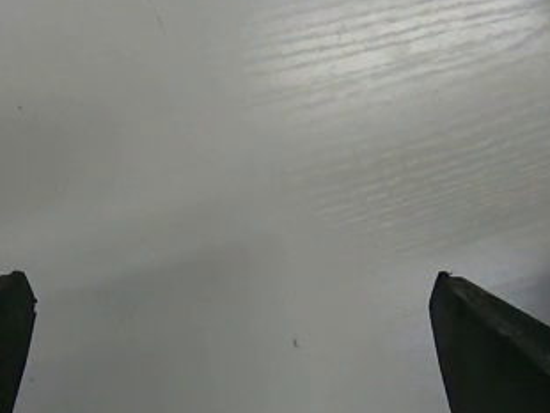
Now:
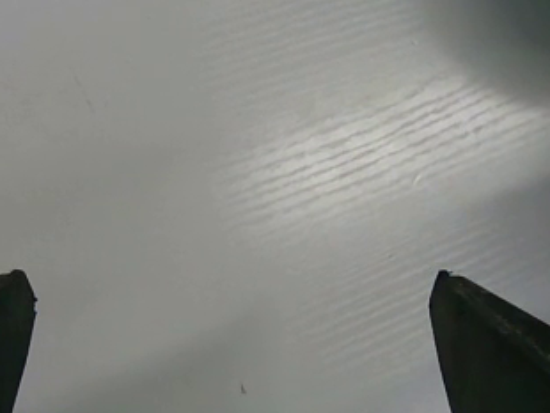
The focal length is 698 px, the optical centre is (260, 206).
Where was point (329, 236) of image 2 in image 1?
[402, 194]
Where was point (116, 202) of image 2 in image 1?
[178, 136]
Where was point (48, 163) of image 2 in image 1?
[107, 86]
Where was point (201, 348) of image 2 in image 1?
[254, 298]
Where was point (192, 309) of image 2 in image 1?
[249, 257]
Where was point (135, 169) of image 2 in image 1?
[202, 101]
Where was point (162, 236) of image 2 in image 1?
[224, 177]
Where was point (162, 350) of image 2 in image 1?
[213, 296]
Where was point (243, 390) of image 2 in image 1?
[293, 344]
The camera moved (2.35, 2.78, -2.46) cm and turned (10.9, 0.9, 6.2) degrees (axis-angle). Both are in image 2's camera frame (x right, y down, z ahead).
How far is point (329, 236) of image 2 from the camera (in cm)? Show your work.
In image 1: (402, 194)
Lens distortion: small
With the camera's turn undone = (402, 194) rotated by (-10.9, -0.9, -6.2) degrees = (397, 313)
Parallax in y = 313 - 236 = 77 px
Pixels from centre = 313 - 206 = 107 px
Depth = (focal length * move down - pixels from centre * move ahead) / parallax = (698 * 2.78 - 107 * (-2.46)) / 77 = (1940.44 - (-263.22)) / 77 = 2203.66 / 77 = 28.6 cm
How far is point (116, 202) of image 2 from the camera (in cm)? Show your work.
In image 1: (178, 136)
Lens distortion: small
With the camera's turn undone = (178, 136) rotated by (-10.9, -0.9, -6.2) degrees = (167, 279)
Parallax in y = 279 - 202 = 77 px
Pixels from centre = 279 - 206 = 73 px
Depth = (focal length * move down - pixels from centre * move ahead) / parallax = (698 * 2.78 - 73 * (-2.46)) / 77 = (1940.44 - (-179.58)) / 77 = 2120.02 / 77 = 27.5 cm
